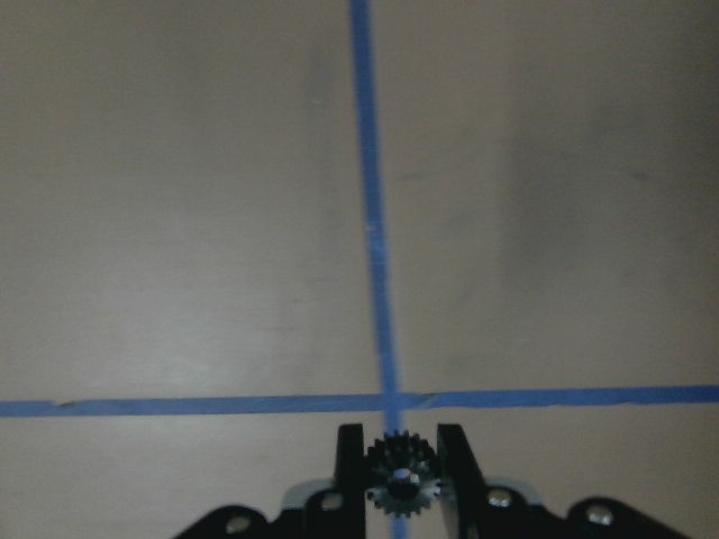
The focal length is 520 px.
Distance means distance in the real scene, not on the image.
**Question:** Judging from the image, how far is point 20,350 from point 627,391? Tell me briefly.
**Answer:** distance from point 20,350 to point 627,391 is roughly 33 centimetres

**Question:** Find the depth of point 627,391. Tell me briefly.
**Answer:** Along the camera's viewing axis, point 627,391 is 27 centimetres out.

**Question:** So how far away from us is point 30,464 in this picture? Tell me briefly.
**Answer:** From the lens, point 30,464 is about 30 centimetres away.

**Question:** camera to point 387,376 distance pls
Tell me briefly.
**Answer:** Point 387,376 has a depth from the camera of 28 centimetres.

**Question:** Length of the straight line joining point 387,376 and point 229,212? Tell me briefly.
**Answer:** distance from point 387,376 to point 229,212 is roughly 12 centimetres

